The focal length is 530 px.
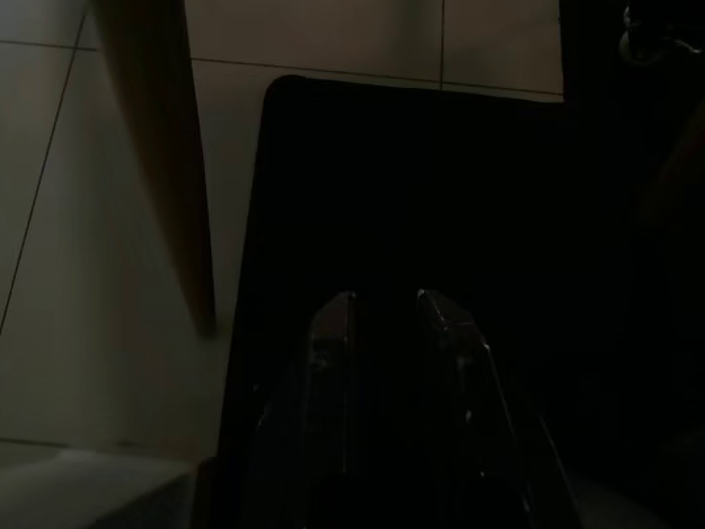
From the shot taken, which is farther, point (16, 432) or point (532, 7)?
point (532, 7)

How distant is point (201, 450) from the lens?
2.235 ft

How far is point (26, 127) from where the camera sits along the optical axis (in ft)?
2.630

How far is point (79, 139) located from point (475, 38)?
66.5 cm

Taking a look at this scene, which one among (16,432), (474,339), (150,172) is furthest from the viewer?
(16,432)

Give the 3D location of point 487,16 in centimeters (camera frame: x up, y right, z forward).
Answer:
(43.2, 23.6, 90.9)

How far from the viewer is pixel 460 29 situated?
89.7cm

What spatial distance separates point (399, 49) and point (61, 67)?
551 millimetres

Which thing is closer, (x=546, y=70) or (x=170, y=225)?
(x=170, y=225)

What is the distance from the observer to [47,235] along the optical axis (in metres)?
0.753

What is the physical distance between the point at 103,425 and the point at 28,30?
649mm

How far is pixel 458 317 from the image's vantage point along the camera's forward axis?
8.6 centimetres

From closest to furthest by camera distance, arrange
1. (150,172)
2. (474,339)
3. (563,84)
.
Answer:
(474,339) → (150,172) → (563,84)

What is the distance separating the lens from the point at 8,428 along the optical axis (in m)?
0.677

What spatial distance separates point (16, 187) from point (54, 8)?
325 mm

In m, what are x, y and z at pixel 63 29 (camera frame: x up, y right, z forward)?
(0.387, -0.476, 0.852)

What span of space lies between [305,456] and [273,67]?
0.869 metres

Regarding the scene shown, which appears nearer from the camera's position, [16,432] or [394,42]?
[16,432]

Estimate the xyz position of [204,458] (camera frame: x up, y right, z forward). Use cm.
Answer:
(-24.7, -18.9, 67.9)

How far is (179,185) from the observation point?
43.0 cm

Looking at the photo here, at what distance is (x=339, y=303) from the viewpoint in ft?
0.303

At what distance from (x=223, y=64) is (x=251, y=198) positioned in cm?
24.4

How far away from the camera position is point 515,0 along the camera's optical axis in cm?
92.1
